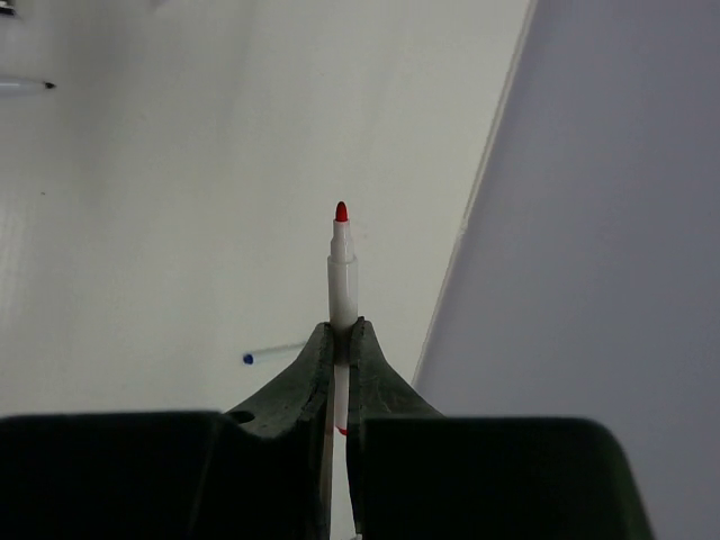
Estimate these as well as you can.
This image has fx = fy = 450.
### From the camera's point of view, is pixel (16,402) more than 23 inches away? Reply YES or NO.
NO

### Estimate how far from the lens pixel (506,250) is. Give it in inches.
23.8 inches

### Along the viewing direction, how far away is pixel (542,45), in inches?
23.4 inches

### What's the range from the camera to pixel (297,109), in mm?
370 millimetres

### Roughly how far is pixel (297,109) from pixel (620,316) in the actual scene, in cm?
42.3 centimetres

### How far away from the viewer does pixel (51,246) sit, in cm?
26.9 centimetres

